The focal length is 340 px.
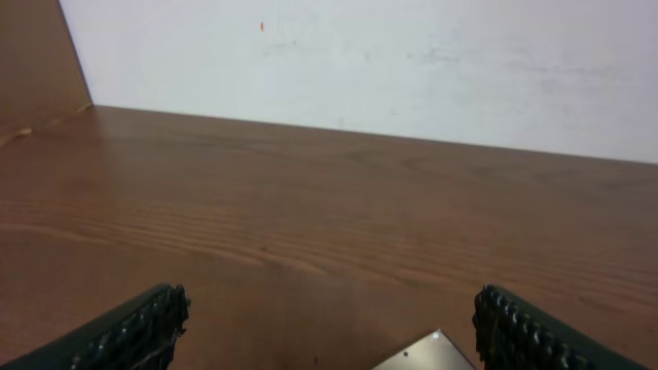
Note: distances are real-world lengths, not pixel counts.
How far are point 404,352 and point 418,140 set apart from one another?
0.419 m

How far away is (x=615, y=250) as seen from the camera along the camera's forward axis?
0.374 metres

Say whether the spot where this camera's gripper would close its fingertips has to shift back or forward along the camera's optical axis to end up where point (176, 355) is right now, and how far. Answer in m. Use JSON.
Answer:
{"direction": "forward", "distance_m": 0.148}

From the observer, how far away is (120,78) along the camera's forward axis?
610 millimetres

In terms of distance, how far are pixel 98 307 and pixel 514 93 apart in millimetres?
619

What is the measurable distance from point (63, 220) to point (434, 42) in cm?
54.7

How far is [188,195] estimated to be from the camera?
0.413 m

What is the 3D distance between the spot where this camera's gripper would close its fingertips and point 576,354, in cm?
5.7

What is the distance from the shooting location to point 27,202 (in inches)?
14.92

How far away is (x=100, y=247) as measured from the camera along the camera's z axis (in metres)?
0.329

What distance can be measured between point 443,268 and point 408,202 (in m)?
0.115

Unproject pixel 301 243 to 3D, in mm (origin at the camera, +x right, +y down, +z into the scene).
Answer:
(-32, 61, 353)

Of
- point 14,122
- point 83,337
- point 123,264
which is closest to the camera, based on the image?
point 83,337

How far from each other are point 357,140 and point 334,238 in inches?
10.30

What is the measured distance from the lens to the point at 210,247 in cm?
33.9

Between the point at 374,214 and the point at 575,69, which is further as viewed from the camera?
the point at 575,69

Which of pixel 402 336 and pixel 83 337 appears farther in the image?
pixel 402 336

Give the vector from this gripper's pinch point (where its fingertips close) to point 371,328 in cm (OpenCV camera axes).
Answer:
(3.3, 8.3, 17.7)

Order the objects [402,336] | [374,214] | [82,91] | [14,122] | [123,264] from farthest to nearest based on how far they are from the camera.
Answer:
1. [82,91]
2. [14,122]
3. [374,214]
4. [123,264]
5. [402,336]

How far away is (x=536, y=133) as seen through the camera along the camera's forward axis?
578 mm

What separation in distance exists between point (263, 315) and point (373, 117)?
41.4 cm

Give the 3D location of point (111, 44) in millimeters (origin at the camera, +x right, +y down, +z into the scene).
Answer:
(-387, -247, 580)

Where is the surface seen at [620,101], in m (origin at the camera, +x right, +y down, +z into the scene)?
(0.469, -0.137, 0.538)

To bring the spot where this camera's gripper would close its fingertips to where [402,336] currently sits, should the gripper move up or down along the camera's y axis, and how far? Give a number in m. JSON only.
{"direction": "down", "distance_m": 0.088}

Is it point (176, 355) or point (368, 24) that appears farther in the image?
point (368, 24)

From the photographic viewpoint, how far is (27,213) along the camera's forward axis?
365 millimetres

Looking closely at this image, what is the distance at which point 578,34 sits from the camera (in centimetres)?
49.5
